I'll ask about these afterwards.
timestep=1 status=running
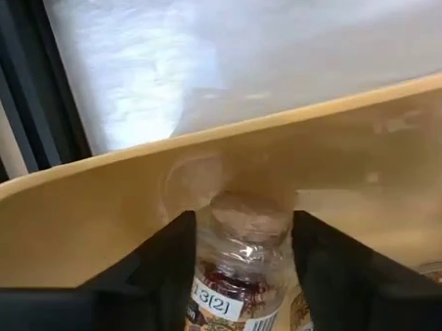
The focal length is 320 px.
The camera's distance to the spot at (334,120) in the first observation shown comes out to 114 mm.
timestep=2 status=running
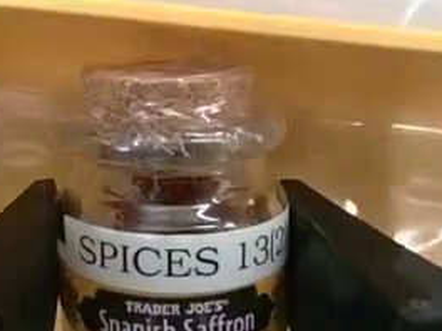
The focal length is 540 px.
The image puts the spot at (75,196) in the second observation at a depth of 84 mm.
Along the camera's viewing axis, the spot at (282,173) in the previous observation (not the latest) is 126 mm out.
